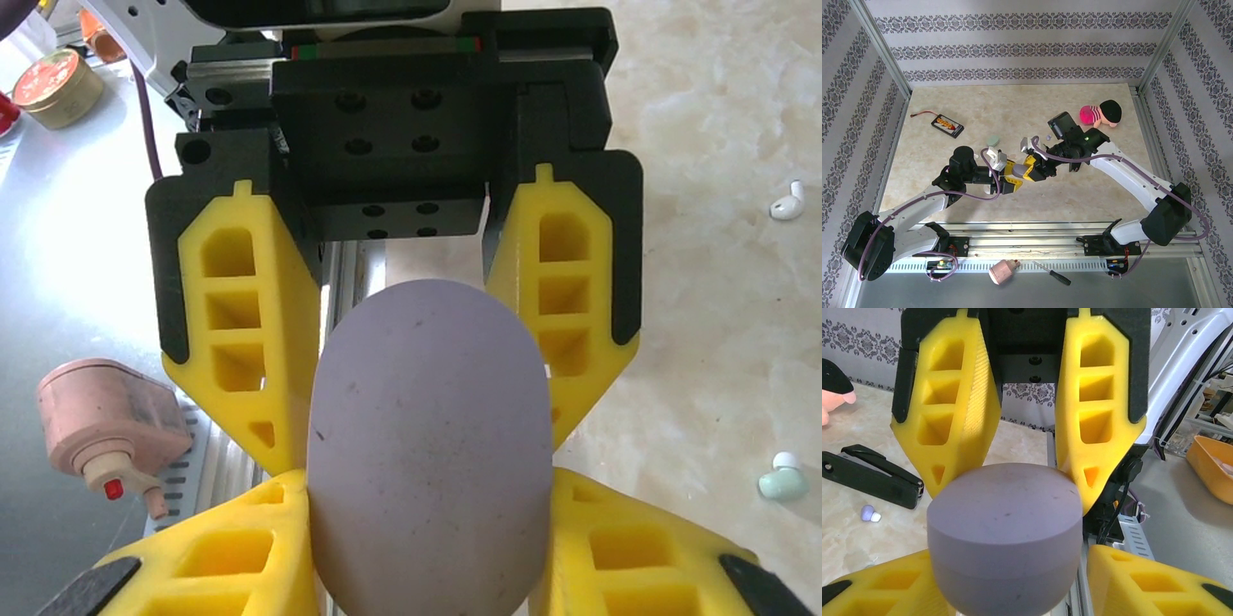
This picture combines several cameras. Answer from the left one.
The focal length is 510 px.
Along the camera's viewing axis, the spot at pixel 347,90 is 0.10 metres out.
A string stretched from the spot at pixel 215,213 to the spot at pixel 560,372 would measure 0.08 metres.
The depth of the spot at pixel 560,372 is 0.11 metres.
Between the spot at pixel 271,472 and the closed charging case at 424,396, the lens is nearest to the closed charging case at 424,396.
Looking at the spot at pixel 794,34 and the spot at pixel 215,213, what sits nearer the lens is the spot at pixel 215,213.
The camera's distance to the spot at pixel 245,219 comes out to 0.10 metres.
